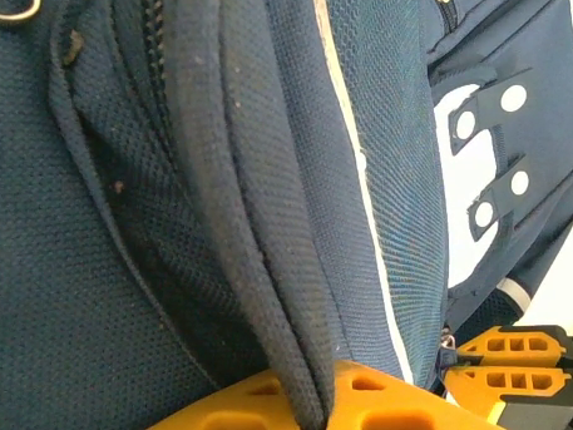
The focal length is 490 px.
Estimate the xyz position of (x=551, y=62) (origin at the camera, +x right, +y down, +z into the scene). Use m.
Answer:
(0.160, -0.092, 0.287)

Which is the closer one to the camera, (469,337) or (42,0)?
(42,0)

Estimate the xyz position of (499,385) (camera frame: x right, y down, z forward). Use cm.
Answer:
(11.0, 8.8, 24.9)

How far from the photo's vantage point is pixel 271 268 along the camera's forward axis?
6.7 centimetres

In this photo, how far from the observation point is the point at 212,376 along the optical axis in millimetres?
86

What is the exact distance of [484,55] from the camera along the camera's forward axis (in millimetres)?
244

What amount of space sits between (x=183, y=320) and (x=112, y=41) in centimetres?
4.5

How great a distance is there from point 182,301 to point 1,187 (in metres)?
0.03

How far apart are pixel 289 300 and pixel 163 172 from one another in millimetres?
27

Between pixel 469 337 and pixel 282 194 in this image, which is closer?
pixel 282 194

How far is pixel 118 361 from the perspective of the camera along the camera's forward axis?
3.06 inches

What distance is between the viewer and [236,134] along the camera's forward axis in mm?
65

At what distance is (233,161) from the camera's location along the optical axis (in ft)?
0.21

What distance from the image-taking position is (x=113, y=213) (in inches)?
3.10

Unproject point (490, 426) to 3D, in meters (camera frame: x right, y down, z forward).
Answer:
(0.028, 0.029, 0.066)

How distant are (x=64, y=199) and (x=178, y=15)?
0.03m

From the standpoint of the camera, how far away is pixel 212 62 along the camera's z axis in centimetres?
6.4

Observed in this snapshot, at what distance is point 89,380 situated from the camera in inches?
2.99

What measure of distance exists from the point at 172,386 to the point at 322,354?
0.089 feet

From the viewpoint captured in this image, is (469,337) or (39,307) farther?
(469,337)
